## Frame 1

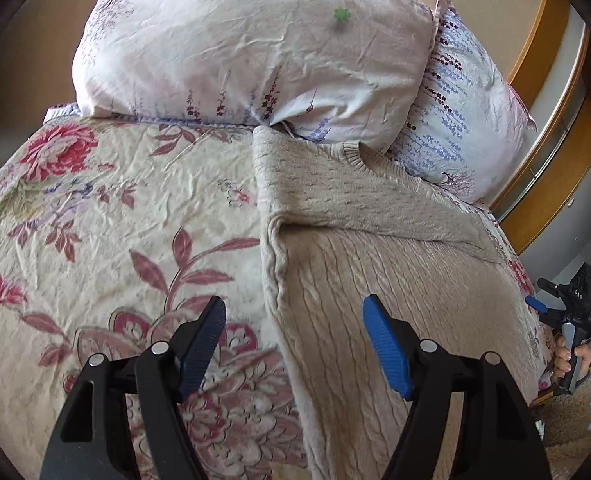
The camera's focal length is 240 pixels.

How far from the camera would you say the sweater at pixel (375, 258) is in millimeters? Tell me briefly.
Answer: 217 mm, roughly.
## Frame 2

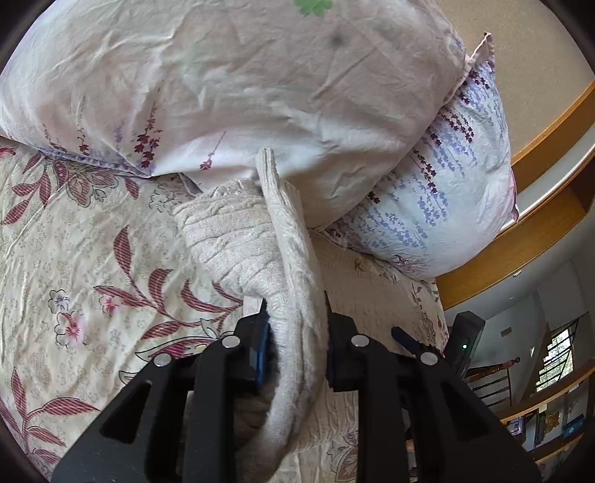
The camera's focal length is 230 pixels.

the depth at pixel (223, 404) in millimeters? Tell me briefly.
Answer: Estimated at 47 mm.
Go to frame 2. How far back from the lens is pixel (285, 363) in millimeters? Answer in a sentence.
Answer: It's about 76 mm away.
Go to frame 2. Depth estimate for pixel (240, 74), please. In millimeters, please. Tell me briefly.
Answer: 108 mm.
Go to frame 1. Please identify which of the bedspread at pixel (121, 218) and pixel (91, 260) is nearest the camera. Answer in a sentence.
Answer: The closer one is pixel (91, 260).
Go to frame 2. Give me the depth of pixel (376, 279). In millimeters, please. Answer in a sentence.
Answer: I'd say 371 mm.
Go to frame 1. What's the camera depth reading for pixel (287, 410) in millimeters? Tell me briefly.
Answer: Approximately 114 mm.
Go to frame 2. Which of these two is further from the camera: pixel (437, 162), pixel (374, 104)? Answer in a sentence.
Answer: The farther one is pixel (437, 162).
